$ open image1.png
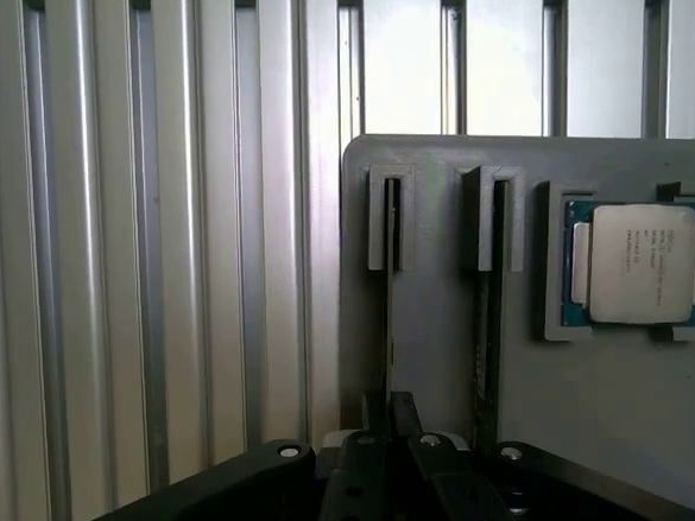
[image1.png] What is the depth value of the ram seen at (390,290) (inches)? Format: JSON {"answer_in": 6.4}
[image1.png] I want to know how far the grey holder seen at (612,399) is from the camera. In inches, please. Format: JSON {"answer_in": 7.1}
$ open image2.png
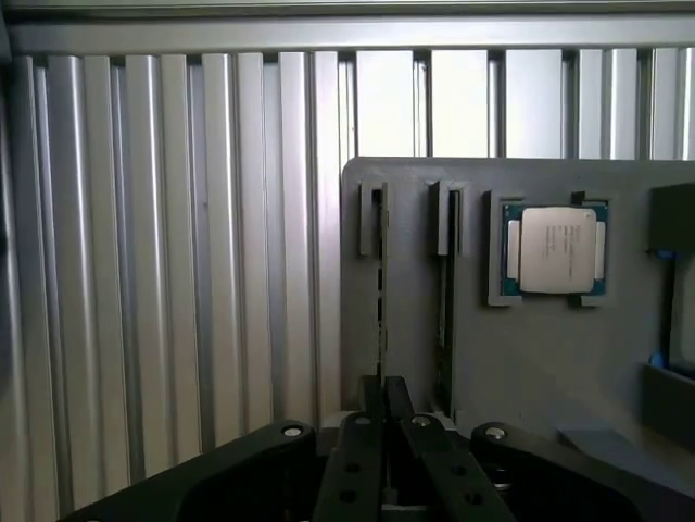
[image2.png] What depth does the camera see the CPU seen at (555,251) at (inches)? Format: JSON {"answer_in": 8.3}
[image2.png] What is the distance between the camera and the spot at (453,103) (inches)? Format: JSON {"answer_in": 8.9}
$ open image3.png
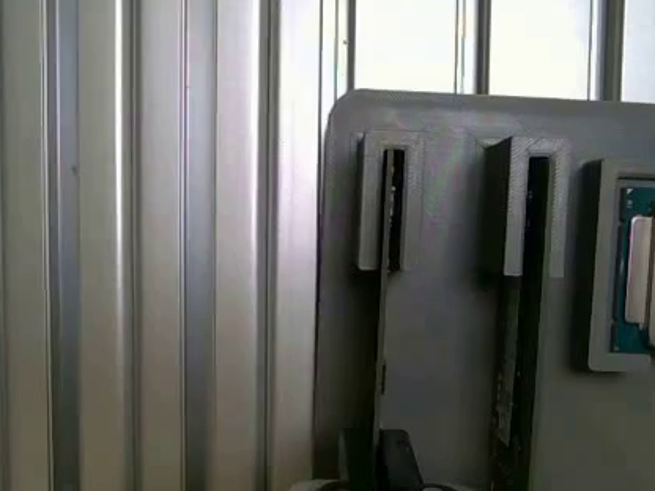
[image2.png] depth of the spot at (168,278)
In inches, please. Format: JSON {"answer_in": 9.0}
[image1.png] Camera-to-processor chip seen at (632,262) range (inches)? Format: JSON {"answer_in": 6.5}
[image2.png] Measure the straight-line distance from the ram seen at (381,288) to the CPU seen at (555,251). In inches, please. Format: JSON {"answer_in": 3.5}
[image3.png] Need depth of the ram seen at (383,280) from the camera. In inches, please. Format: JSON {"answer_in": 6.2}
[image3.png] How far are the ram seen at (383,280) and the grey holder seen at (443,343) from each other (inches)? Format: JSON {"answer_in": 1.4}
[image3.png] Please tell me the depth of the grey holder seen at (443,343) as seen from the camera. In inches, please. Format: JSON {"answer_in": 7.0}
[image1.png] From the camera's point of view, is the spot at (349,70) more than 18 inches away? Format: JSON {"answer": false}
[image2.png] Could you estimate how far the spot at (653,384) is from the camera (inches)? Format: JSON {"answer_in": 8.7}
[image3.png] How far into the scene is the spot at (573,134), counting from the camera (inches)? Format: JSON {"answer_in": 7.0}
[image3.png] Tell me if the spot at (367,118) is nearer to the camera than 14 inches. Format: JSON {"answer": true}
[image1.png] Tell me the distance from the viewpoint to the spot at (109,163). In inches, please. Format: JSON {"answer_in": 7.1}
